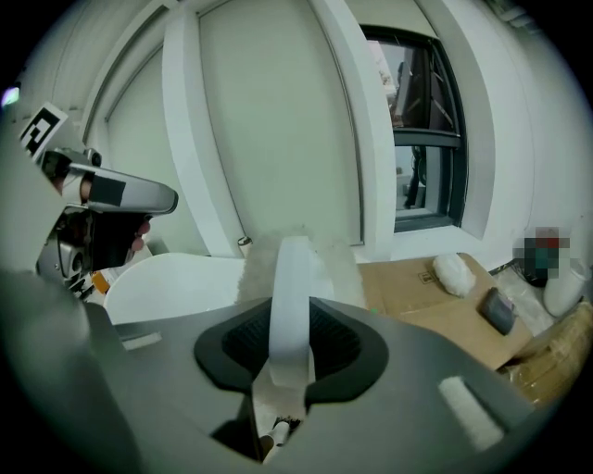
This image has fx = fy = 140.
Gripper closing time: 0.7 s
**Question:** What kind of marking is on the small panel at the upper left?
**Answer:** It has a blocky black and white square pattern, like a printed marker tag.

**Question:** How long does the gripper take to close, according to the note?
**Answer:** 0.7 s

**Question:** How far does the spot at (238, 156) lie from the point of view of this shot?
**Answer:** 29 in

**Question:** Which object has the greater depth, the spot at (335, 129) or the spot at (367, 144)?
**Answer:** The spot at (335, 129)

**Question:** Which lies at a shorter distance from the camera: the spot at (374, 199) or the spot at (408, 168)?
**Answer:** The spot at (374, 199)

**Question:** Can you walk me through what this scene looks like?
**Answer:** A wide fisheye view looks out over a grey gripper device towards pale wall panels and a dark-framed window. Another device with a black and white tag is on the left, next to a white rounded surface. On the right, a crumpled white item and a dark grey object rest on brown cardboard.

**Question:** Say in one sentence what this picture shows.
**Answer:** It shows a fisheye view from a gripper-mounted camera in a pale room, with a second device on the left, a window, and a few items on cardboard to the right.

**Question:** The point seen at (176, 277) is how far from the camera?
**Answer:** 34 in

